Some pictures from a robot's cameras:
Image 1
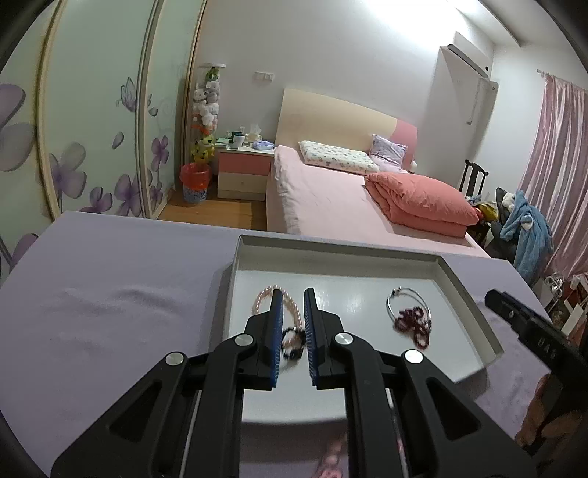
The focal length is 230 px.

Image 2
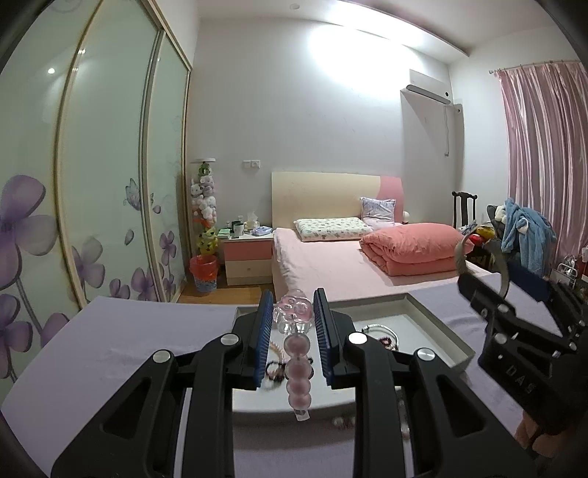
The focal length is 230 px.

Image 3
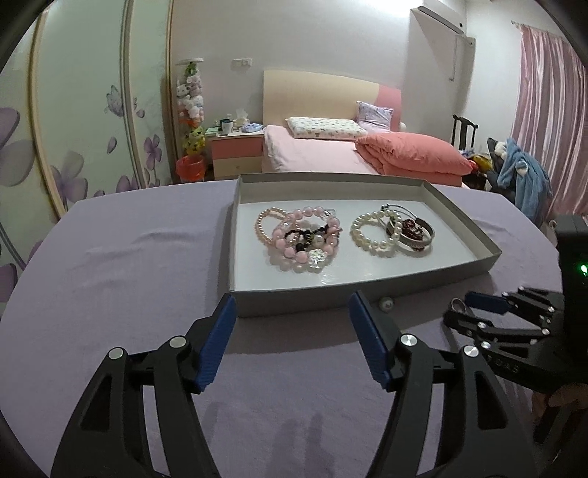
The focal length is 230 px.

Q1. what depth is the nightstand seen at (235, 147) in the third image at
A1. About 172.2 cm.

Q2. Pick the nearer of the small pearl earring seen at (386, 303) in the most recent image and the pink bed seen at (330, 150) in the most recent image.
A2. The small pearl earring.

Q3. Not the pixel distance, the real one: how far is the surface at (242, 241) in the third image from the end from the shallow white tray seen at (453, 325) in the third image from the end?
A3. About 31.0 cm.

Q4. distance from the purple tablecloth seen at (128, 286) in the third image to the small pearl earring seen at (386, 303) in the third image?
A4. About 24.4 cm.

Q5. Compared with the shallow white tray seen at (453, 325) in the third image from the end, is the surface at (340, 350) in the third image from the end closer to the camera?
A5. Yes.

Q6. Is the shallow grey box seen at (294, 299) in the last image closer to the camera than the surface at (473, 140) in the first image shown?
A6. Yes.

